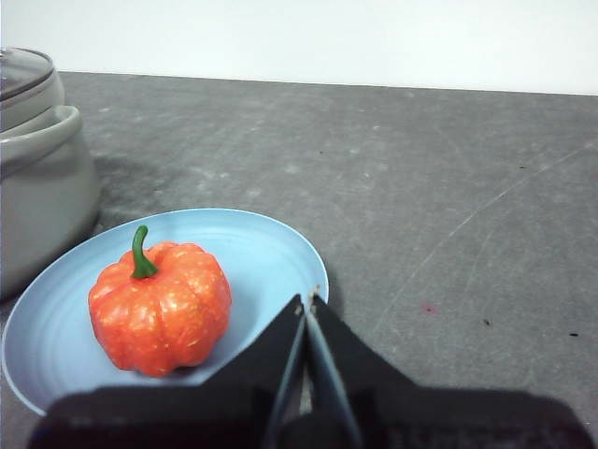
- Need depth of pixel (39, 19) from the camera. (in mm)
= 822
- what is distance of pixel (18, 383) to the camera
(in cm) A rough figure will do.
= 22
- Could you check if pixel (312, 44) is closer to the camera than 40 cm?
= No.
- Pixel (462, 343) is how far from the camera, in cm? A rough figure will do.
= 27
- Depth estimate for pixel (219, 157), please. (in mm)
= 506
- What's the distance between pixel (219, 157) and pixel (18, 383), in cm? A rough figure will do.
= 33
